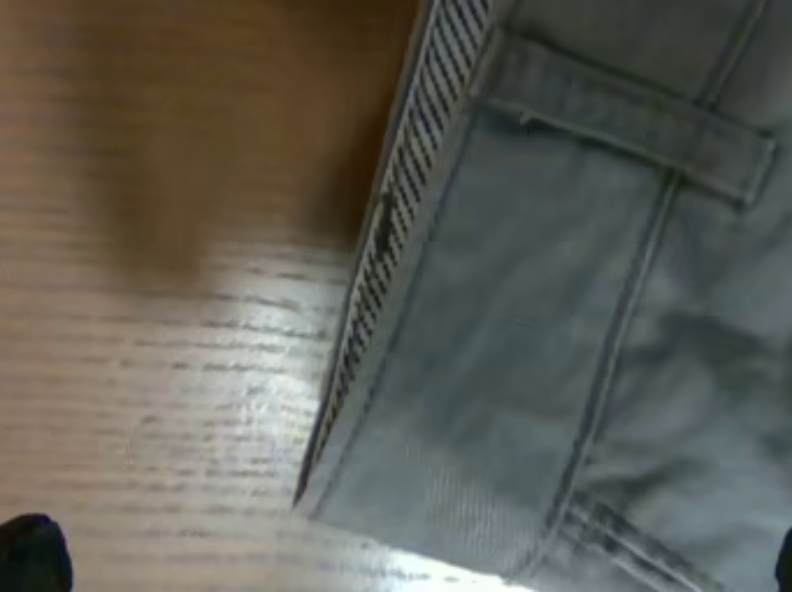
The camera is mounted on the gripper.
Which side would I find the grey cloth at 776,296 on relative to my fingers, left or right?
Easy: right.
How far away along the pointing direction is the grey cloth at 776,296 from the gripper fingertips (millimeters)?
It's 62 millimeters.
